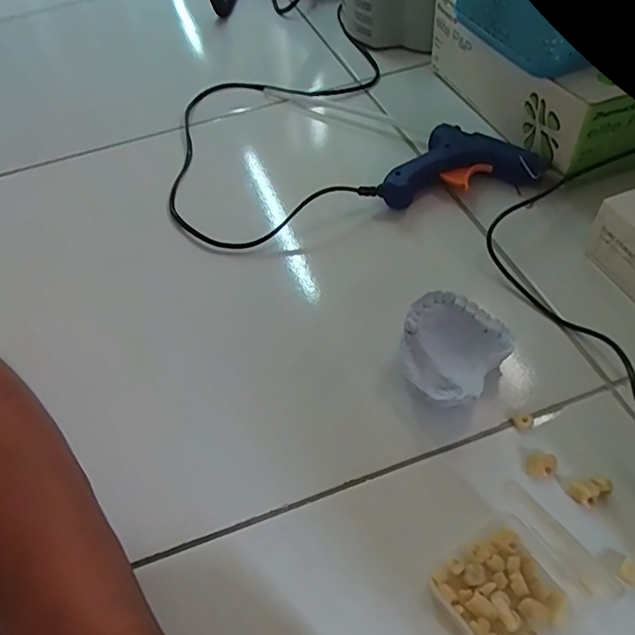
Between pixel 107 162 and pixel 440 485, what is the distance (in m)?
0.50

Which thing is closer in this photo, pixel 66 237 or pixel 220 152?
pixel 220 152

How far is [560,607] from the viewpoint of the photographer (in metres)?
0.24

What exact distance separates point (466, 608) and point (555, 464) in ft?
0.30

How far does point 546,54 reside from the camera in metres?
0.39

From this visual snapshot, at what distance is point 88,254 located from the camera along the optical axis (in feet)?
2.49

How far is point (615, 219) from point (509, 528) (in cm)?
21.4

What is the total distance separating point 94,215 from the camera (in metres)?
0.68

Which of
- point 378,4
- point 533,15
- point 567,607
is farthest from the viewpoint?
point 378,4

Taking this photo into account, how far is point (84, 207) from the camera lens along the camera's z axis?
65.8 cm

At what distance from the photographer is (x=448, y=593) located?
9.95 inches

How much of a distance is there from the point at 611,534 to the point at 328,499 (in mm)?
142

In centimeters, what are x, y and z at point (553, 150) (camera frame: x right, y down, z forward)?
(18.6, -13.1, 42.4)

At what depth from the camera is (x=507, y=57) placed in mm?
425

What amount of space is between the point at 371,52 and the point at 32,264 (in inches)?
19.69

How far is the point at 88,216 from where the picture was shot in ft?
2.23

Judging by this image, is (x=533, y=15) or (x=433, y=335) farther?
(x=533, y=15)

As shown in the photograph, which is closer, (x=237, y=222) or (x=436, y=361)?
(x=436, y=361)

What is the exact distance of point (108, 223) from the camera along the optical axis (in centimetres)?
71.5

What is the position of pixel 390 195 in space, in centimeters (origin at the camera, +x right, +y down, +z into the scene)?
(5.8, -9.7, 42.9)

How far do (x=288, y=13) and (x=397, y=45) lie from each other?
169mm

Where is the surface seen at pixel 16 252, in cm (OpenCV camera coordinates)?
(-37.3, -8.0, 67.1)

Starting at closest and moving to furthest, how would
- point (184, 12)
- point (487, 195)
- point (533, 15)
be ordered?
point (533, 15) < point (487, 195) < point (184, 12)
